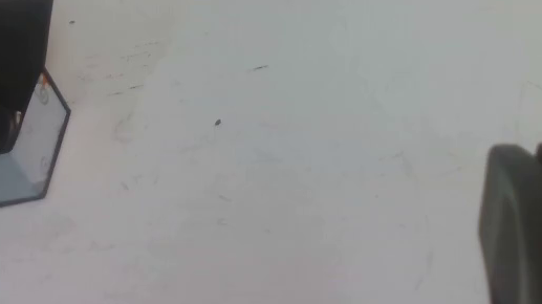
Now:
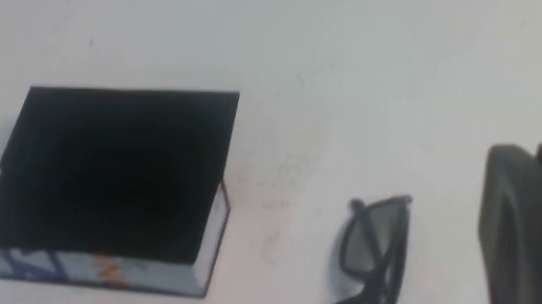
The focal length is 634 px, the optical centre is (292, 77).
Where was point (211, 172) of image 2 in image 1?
[30, 56]
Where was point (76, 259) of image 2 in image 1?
out of view
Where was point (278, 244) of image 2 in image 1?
[129, 125]
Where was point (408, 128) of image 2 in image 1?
out of view
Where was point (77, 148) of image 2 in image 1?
out of view
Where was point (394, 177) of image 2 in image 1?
[254, 34]
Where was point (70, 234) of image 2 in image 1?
out of view
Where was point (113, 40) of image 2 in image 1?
out of view
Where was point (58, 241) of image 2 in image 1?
out of view
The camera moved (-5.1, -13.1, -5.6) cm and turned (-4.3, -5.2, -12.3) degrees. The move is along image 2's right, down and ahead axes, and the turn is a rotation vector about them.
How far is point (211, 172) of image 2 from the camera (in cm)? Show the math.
Same point in image 1: (30, 56)
Lens distortion: small
Corrected for the turn = (30, 56) rotated by (4.3, 5.2, 12.3) degrees = (108, -38)
Shift in y = -38 - 172 = -210 px
Pixels from centre = -38 - 77 = -115 px
Depth = (focal length · move down - pixels from centre · move ahead) / shift = (634 · (-13.1) - (-115) · (-5.6)) / (-210) = (-8305.4 - 644) / (-210) = -8949.4 / (-210) = 42.6 cm
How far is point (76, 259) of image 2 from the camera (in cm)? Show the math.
Same point in image 1: out of view, so can't triangulate
Depth ≈ 40.8 cm
